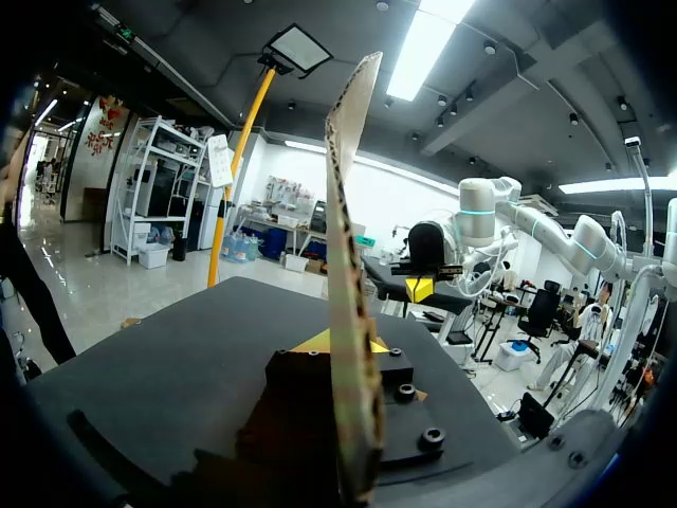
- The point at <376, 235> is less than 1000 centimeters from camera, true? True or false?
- True.
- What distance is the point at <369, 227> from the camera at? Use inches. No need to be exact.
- Roughly 182 inches.
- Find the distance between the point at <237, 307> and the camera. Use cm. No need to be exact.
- Close to 49 centimeters.
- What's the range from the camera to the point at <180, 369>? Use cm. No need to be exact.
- I'd estimate 23 centimeters.
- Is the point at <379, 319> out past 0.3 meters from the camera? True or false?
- True.
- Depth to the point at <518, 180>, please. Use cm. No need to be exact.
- Maybe 405 centimeters.
